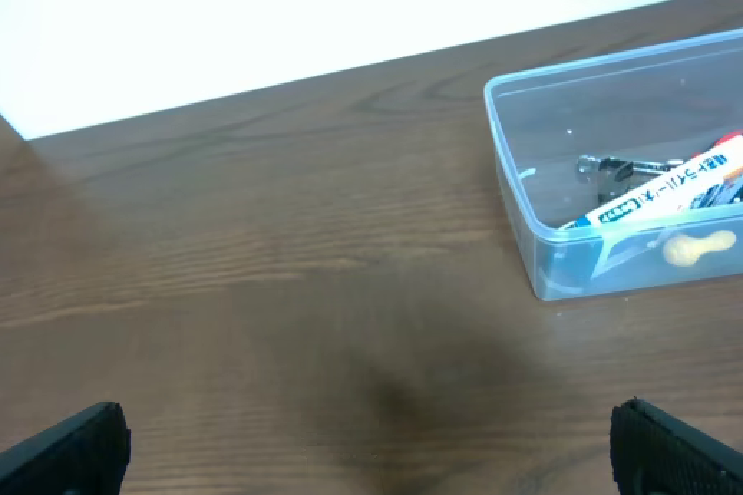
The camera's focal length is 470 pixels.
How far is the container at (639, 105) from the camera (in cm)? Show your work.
Actual span ≈ 19.6 cm
Edge pixels: (659, 47), (699, 279)
Span in pixels = sqrt((699 - 659)^2 + (279 - 47)^2) = 235 px
Distance = focal length * actual span / span in pixels = 470 * 19.6 / 235 = 39.2 cm
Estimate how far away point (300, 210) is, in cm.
49.4
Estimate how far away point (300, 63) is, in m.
0.643
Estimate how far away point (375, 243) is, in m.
0.447
